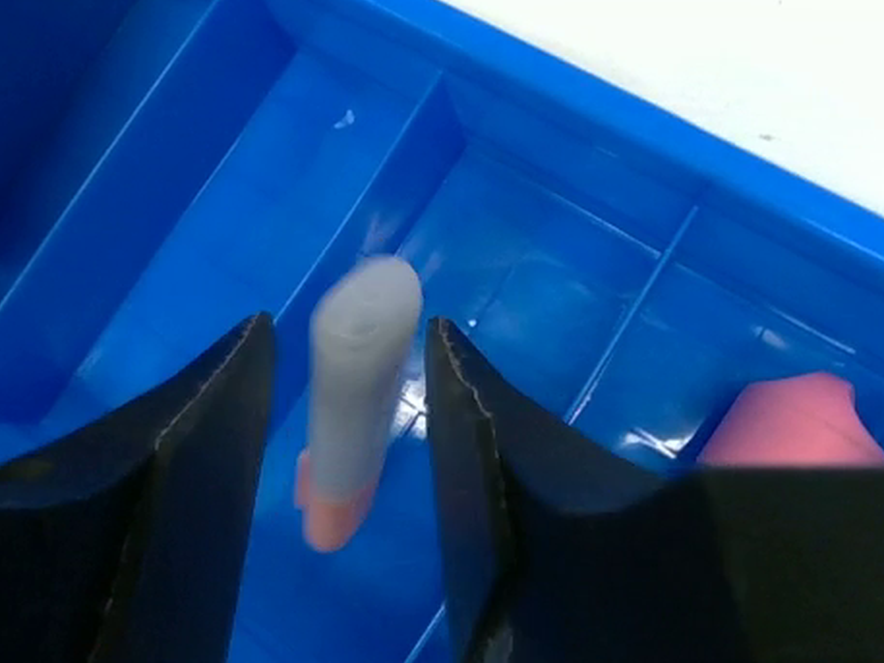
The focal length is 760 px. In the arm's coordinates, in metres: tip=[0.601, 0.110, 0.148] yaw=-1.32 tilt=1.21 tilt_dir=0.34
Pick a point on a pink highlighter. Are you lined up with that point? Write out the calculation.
Pink highlighter: pixel (797, 420)
Going straight down, the gripper lands at: (440, 404)
Error right in the picture ≈ 0.102 m
Error up in the picture ≈ -0.011 m
Picture right, in the arm's axes = (cos(yaw), sin(yaw)) = (cos(-1.32), sin(-1.32)) = (0.248, -0.969)
Picture up, in the arm's axes = (-sin(yaw), cos(yaw)) = (0.969, 0.248)
Move = error right * picture right + error up * picture up = 0.102 * (0.248, -0.969) + (-0.011) * (0.969, 0.248) = (0.015, -0.102) m
Goal = tip + move = (0.601, 0.110) + (0.015, -0.102) = (0.616, 0.008) m
Distance to move = sqrt(0.015^2 + (-0.102)^2) = 0.103 m
Lined up (within 0.02 m)? 0.103 >= 0.02, so no
